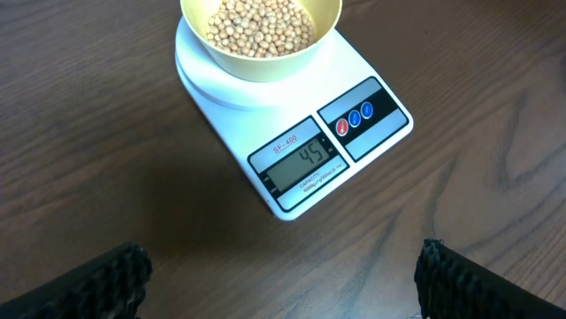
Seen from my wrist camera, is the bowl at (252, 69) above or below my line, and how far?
0.040 m up.

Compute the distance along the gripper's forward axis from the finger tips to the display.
0.145 m.

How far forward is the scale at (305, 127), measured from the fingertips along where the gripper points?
0.162 m.

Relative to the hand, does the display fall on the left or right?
Right.

